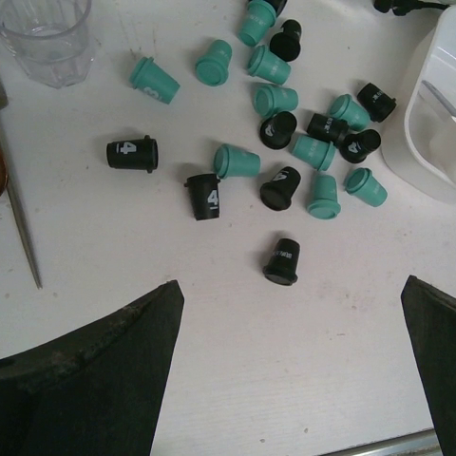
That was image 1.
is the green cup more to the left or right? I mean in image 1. right
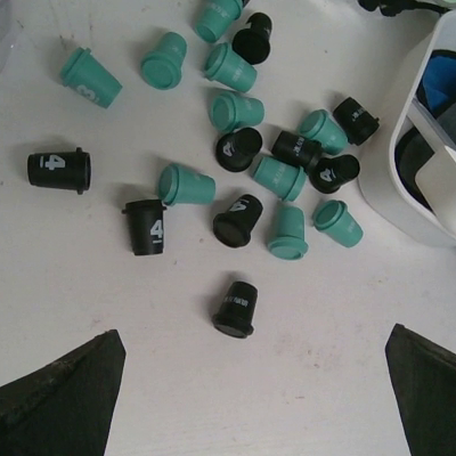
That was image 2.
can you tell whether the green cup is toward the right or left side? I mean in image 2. left
